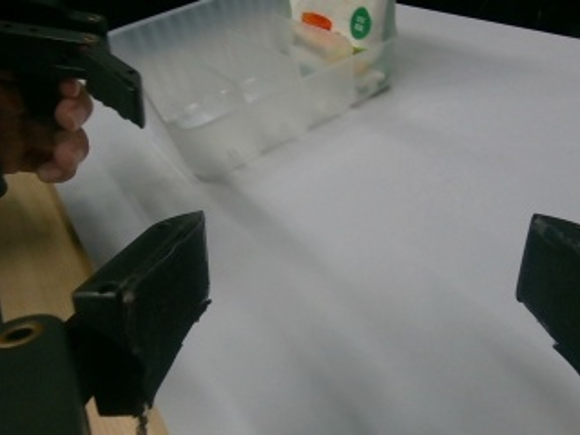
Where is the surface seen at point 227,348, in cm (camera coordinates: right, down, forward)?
(-3.3, 7.0, 21.2)

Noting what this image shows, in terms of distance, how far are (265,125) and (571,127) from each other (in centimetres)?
24.1

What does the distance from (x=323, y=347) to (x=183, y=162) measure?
0.19 meters

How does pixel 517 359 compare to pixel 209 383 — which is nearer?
pixel 517 359

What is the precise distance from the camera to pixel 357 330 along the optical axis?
0.669 ft

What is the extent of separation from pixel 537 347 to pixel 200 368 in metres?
0.17

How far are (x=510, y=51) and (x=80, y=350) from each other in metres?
0.47

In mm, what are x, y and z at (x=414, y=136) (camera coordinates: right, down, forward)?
(103, -67, 318)

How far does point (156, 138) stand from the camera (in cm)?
37.3

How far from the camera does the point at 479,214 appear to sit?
9.59 inches

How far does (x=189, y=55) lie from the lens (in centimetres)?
39.3

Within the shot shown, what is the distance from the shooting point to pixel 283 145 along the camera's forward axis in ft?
1.12

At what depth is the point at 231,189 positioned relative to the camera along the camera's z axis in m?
0.31

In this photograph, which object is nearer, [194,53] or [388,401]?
[388,401]

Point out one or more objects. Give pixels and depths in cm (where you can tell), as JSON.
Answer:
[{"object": "bag", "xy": [343, 28], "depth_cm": 34.9}, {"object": "container", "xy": [249, 89]}]

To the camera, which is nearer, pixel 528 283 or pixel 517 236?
pixel 528 283

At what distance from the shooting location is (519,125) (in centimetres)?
30.2

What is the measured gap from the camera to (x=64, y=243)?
1.000 feet
